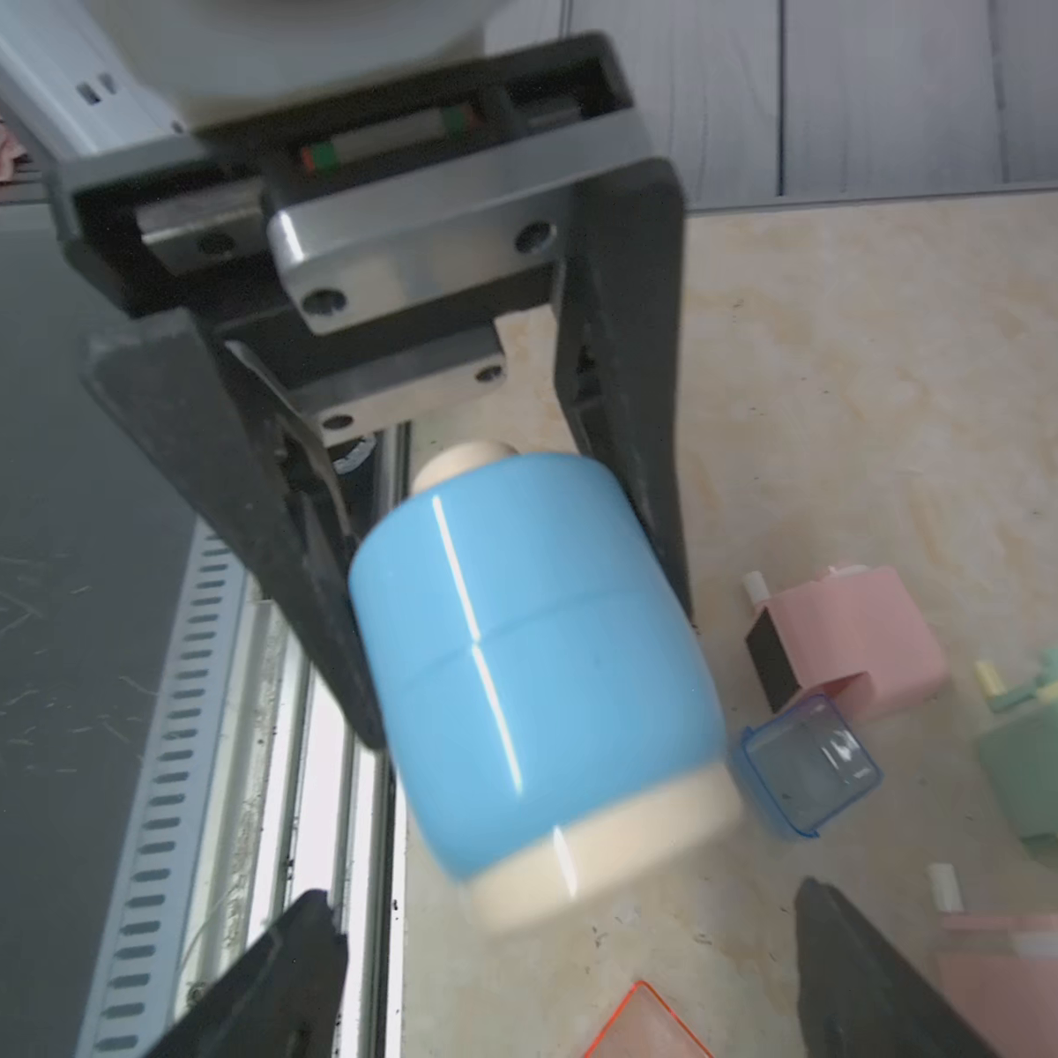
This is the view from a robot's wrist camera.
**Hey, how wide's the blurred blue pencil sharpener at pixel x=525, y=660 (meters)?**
Approximately 0.056 m.

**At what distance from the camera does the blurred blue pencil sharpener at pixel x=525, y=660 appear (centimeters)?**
Approximately 9.3 cm.

